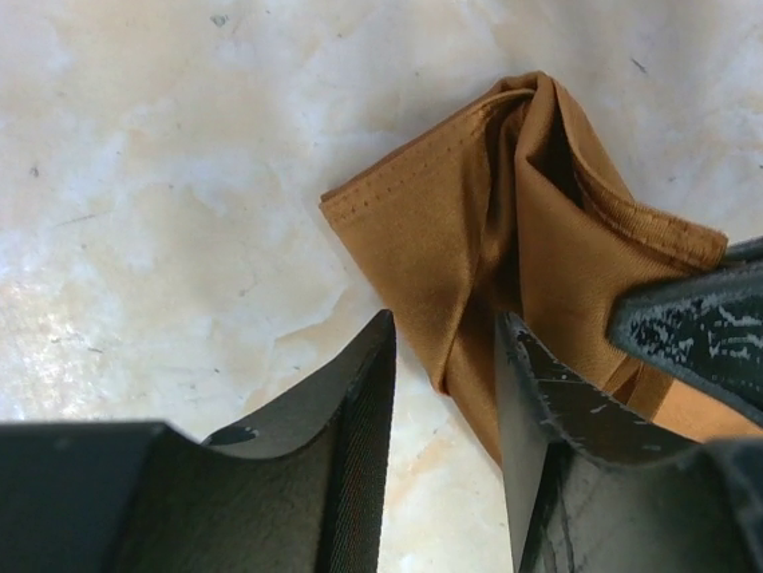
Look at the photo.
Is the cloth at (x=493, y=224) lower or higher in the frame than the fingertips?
higher

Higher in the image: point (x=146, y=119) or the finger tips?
point (x=146, y=119)

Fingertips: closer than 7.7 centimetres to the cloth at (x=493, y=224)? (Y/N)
Y

